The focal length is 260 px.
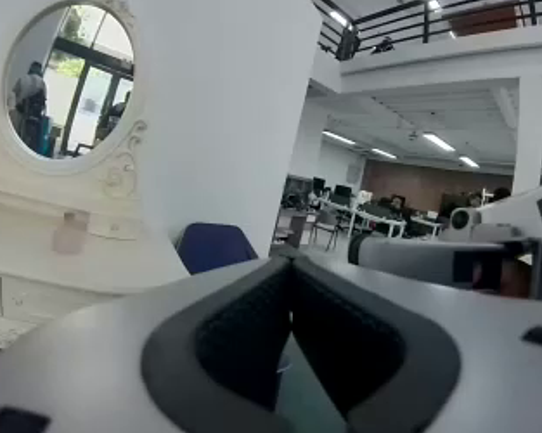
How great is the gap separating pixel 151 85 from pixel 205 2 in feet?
1.436

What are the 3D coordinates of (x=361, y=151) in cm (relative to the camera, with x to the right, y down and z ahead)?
(199.1, -136.0, 544.3)

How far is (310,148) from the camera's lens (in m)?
5.080

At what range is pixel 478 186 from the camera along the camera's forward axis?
5177 millimetres

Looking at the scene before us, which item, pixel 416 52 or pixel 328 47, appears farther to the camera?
pixel 328 47

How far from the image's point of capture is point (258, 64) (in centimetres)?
107.9

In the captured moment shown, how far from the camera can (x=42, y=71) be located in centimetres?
65.2

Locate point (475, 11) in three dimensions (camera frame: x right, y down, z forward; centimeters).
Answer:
(266.4, -239.3, 207.0)

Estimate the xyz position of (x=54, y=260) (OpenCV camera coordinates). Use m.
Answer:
(-0.549, 0.148, 0.595)

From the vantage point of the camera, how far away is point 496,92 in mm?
2296

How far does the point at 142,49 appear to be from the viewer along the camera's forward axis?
2.534 ft

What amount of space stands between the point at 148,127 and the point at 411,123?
16.742ft

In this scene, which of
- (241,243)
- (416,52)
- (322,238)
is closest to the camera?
(241,243)

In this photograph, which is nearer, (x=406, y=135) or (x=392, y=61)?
(x=392, y=61)

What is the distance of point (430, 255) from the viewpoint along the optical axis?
0.441 feet

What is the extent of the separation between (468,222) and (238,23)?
118.5cm

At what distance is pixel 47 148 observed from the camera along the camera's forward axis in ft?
2.472

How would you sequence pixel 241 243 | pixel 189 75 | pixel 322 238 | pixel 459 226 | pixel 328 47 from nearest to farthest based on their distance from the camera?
pixel 459 226 → pixel 189 75 → pixel 241 243 → pixel 328 47 → pixel 322 238

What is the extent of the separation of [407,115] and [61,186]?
5.163 meters

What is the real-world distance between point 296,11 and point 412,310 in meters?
1.507

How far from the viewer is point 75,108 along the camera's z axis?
763mm

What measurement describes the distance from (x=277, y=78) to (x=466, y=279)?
1.255 m

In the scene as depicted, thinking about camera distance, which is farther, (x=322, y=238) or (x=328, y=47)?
(x=322, y=238)
